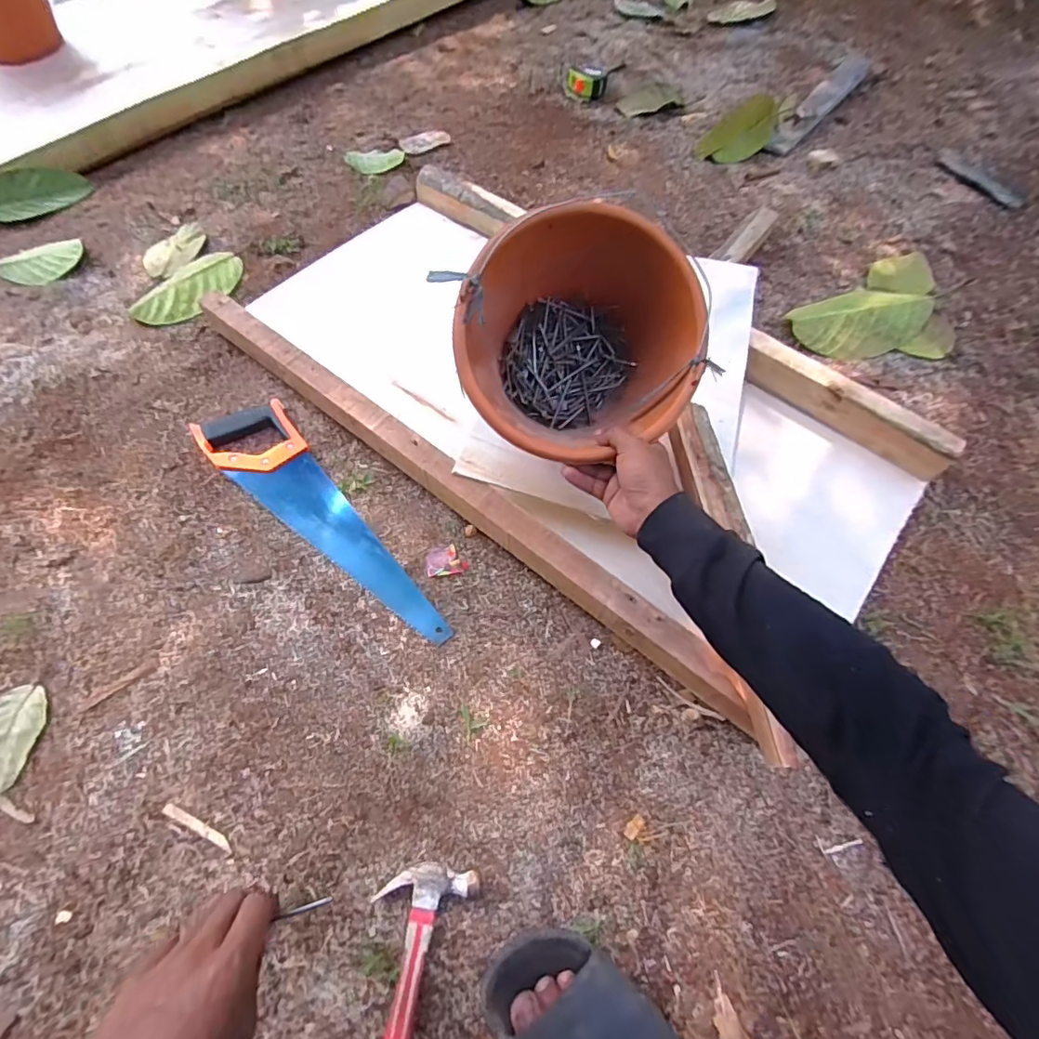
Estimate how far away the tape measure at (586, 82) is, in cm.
120.6
